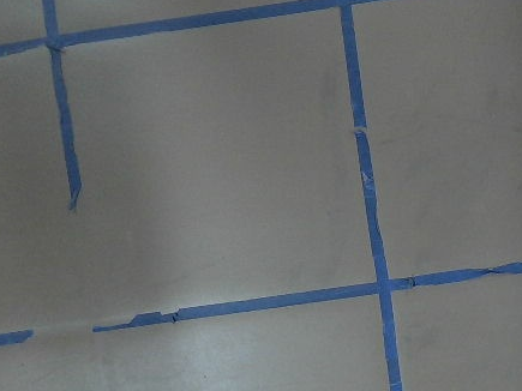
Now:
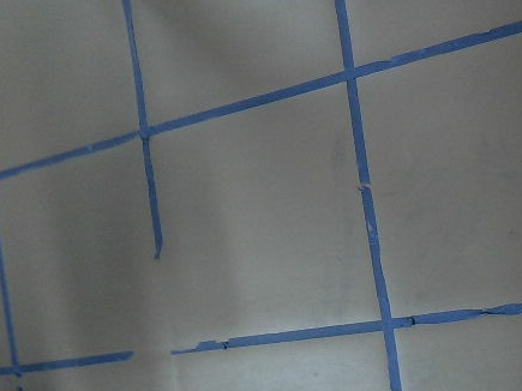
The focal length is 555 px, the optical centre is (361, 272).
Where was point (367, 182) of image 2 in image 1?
[363, 126]
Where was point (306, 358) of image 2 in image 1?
[283, 328]
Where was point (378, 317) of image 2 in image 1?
[373, 278]
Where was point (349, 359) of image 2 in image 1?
[337, 327]
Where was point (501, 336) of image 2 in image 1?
[505, 296]
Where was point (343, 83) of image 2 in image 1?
[336, 8]
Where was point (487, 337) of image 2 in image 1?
[492, 297]
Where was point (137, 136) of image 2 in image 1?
[42, 45]
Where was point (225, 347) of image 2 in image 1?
[173, 319]
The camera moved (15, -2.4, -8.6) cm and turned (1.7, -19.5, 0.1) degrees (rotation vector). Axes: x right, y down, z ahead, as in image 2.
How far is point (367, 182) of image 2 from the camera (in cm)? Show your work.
Match in image 1: (363, 126)
Lens distortion: small
With the camera's turn undone = (363, 126) rotated by (-1.7, 19.5, -0.1) degrees = (559, 135)
Disparity in x = 559 - 367 = 192 px
Pixels from centre = 559 - 361 = 198 px
Depth = (focal length × move right - pixels from centre × move ahead) / disparity = (555 × 15 - 198 × (-8.6)) / 192 = (8325 - (-1702.8)) / 192 = 10027.8 / 192 = 52.2 cm
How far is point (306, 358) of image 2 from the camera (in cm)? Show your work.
Match in image 1: (283, 328)
Lens distortion: small
With the camera's turn undone = (283, 328) rotated by (-1.7, 19.5, -0.1) degrees = (474, 346)
Disparity in x = 474 - 306 = 168 px
Pixels from centre = 474 - 361 = 113 px
Depth = (focal length × move right - pixels from centre × move ahead) / disparity = (555 × 15 - 113 × (-8.6)) / 168 = (8325 - (-971.8)) / 168 = 9296.8 / 168 = 55.3 cm
